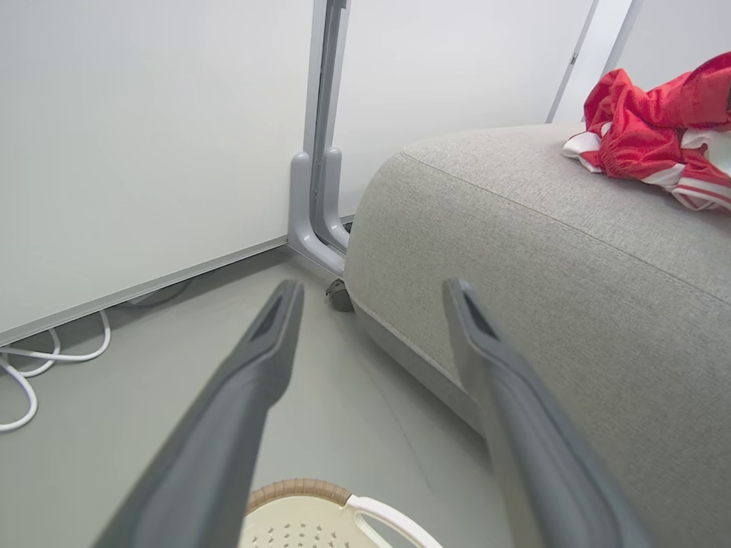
Euclidean the point at <211, 165>–the point at <484, 27> (centimeters):
71.4
measured depth of the point at <672, 309> (centimeters):
26.9
the point at <615, 372> depth value (centimeters):
29.8
depth order the point at <457, 217> vs the point at <107, 232> - farther:
point at <107, 232>
